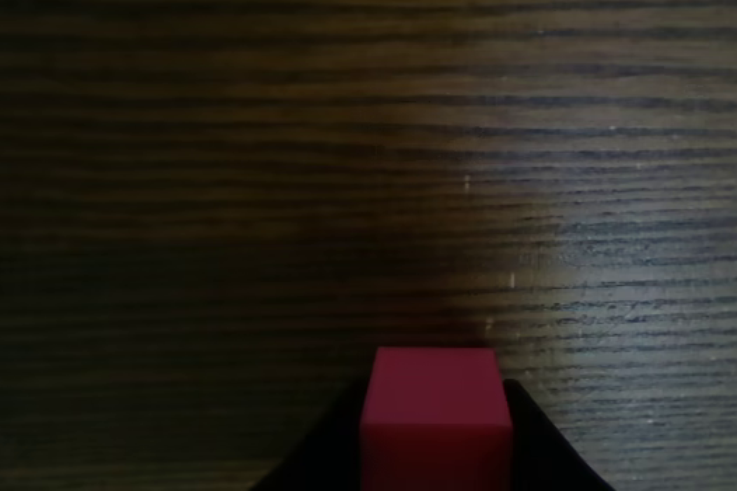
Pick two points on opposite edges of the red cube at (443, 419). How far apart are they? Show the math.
Actual size ≈ 2.4 cm
Endpoints: (362, 419), (509, 419)
Apparent size = 509 - 362 = 147 px
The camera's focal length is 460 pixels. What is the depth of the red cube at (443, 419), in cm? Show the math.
Distance = focal length × actual size / apparent size = 460 × 2.4 / 147 = 7.5 cm
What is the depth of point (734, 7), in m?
0.09
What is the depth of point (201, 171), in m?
0.09
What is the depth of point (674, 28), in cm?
8.7
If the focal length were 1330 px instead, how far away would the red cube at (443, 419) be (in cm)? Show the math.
Distance = focal length × actual size / apparent size = 1330 × 2.4 / 147 = 21.7 cm
